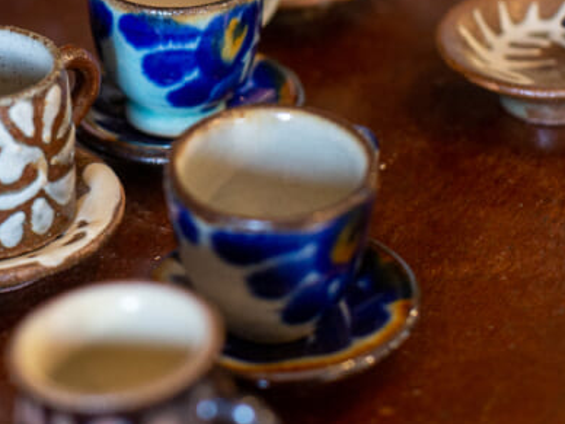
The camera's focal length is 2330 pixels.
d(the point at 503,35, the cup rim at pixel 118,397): 6 inches.
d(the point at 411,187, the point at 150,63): 2 inches.
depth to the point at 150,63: 15 inches.
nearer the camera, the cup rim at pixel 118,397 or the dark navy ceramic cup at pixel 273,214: The cup rim.
